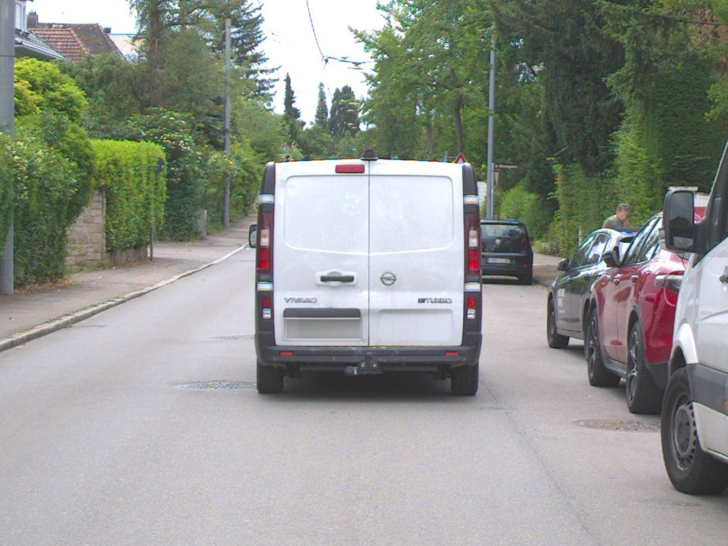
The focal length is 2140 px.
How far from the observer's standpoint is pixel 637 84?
4130 centimetres

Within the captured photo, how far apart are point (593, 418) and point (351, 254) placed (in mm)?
2259

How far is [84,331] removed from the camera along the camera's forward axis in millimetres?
27329

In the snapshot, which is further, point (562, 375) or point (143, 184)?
point (143, 184)

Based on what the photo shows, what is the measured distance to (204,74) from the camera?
254 ft

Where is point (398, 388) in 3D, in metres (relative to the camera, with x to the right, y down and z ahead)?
(0.30, 0.98, 18.27)

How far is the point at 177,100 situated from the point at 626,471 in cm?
6304

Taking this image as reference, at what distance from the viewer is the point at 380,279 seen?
54.3 ft

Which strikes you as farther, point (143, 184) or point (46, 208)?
point (143, 184)

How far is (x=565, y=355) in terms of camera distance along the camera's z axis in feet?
76.0

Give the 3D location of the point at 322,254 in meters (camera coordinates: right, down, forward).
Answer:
(-0.32, -0.14, 16.60)

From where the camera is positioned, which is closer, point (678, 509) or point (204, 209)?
point (678, 509)

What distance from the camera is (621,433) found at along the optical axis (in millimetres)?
14978

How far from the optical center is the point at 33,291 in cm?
3443

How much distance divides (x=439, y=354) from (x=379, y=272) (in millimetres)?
783

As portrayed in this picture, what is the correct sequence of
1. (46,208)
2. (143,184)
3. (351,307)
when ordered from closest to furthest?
(351,307) → (46,208) → (143,184)

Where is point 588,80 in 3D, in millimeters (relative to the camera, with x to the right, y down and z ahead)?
(5256, -4467, 49846)

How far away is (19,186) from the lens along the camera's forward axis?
107 ft

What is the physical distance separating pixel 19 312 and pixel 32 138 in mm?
5617

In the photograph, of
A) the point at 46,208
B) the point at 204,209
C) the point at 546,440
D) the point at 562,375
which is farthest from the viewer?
the point at 204,209

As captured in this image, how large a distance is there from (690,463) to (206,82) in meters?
67.8

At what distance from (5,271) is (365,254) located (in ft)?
59.8

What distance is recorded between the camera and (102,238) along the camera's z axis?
50546 millimetres
